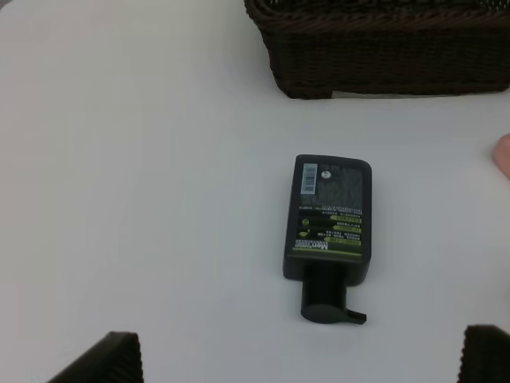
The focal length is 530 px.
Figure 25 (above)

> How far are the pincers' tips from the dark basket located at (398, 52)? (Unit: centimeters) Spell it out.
forty centimetres
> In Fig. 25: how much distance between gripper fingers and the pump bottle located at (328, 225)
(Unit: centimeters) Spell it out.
twenty-eight centimetres
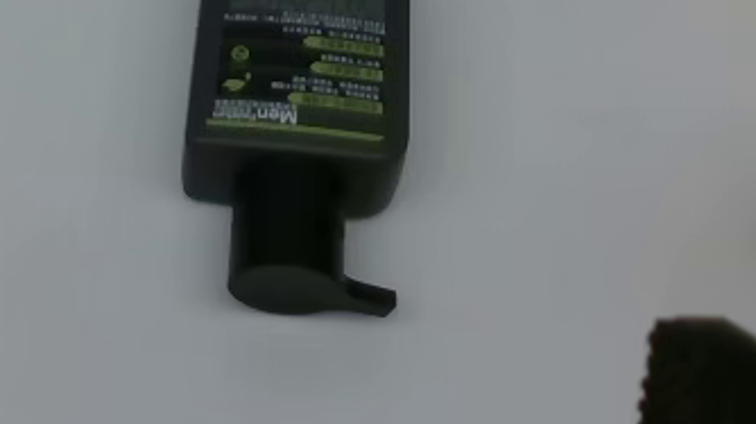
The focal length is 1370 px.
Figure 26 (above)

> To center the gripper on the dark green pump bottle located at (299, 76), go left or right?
right
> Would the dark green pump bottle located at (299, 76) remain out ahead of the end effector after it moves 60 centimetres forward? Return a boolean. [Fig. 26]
false
